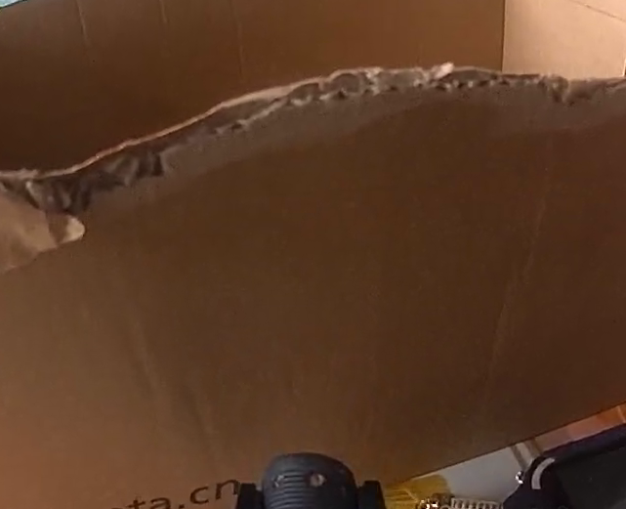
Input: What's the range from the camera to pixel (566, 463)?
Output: 13.7 centimetres
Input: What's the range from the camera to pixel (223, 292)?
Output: 10.0 centimetres
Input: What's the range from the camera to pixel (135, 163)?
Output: 8.3 centimetres
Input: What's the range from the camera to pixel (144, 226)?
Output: 8.9 centimetres
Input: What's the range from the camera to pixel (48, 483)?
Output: 11.5 centimetres
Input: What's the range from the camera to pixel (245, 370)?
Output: 11.2 centimetres
